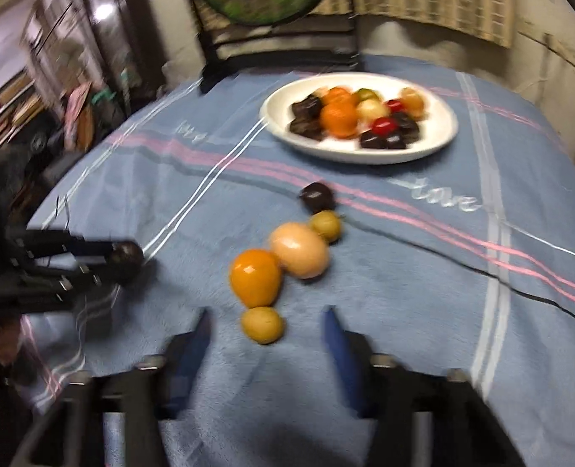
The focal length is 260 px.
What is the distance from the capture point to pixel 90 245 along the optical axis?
7.20 inches

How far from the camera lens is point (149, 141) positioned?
38.6 cm

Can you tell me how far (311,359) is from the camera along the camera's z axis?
0.155 meters

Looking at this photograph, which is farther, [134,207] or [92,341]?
[134,207]

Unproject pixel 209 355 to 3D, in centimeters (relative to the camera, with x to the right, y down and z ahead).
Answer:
(-5.5, 8.7, 16.3)

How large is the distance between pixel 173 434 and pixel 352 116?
0.343 m

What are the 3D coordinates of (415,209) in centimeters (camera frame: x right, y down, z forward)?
(11.8, -2.3, 21.8)

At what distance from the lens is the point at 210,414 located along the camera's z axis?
0.134 meters

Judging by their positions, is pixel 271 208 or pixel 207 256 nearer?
pixel 207 256

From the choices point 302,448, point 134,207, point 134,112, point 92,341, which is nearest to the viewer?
point 302,448

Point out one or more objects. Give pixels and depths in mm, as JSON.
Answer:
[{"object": "small yellow fruit", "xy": [263, 324], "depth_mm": 157}]

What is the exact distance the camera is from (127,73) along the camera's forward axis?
4.023 ft

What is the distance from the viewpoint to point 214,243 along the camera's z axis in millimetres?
234

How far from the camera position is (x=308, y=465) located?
0.356 feet

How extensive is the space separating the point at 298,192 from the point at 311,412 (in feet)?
0.642

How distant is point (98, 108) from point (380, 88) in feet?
6.614

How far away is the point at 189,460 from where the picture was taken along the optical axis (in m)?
0.110
